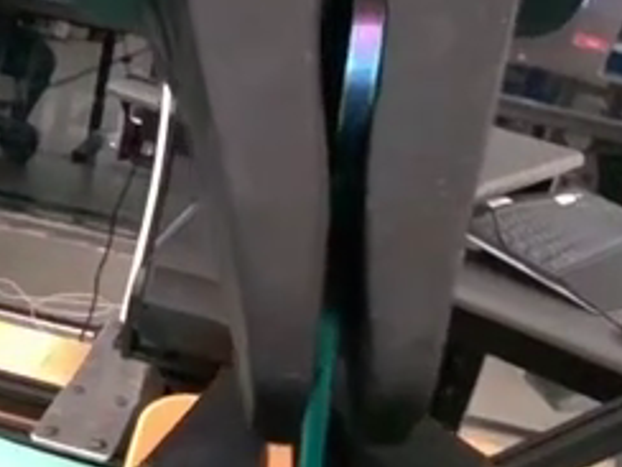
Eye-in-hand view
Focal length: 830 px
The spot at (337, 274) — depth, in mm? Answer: The depth is 83 millimetres.
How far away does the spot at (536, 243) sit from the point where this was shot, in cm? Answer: I'd say 90.7 centimetres.
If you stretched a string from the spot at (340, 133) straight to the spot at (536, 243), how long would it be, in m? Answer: Around 0.858 metres.
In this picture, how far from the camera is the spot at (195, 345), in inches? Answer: About 18.2 inches.
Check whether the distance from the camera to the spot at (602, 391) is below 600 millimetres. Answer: No
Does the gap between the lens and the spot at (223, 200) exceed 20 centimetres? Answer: No
